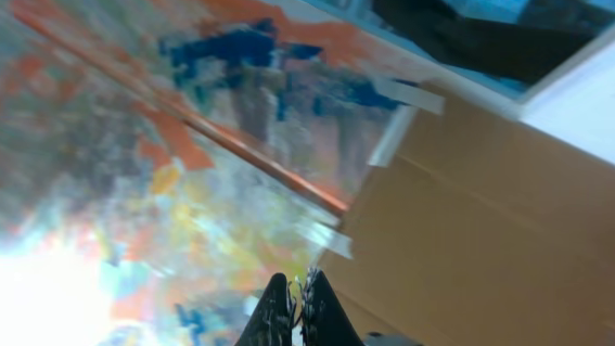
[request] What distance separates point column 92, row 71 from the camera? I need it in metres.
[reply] 0.860 m from the camera.
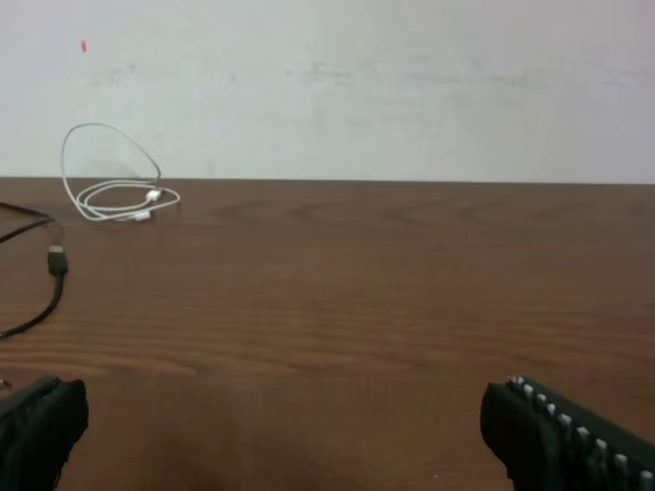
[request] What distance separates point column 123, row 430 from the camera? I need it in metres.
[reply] 0.264 m from the camera.
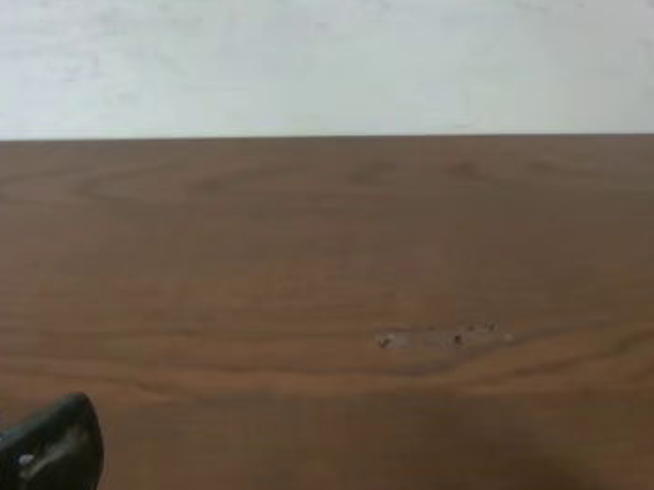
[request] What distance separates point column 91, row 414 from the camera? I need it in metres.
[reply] 0.097 m from the camera.
